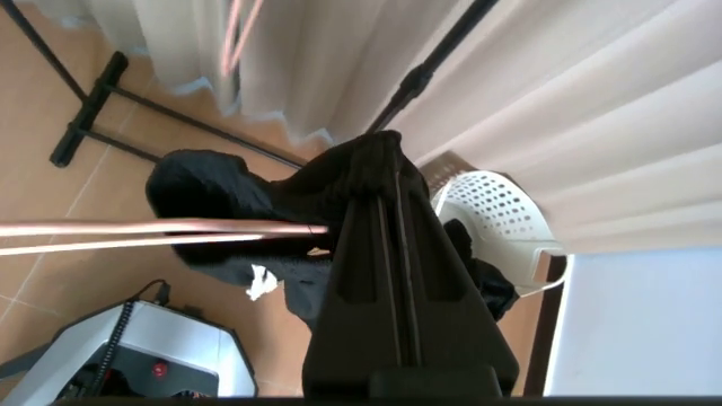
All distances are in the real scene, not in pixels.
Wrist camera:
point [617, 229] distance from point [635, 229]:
4.7 centimetres
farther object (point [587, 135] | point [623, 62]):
Point [587, 135]
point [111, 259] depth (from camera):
108.4 centimetres
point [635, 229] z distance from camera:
109.5 centimetres
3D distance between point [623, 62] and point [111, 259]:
133.8 centimetres
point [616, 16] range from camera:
53.0 centimetres
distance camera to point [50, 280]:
102.8 centimetres
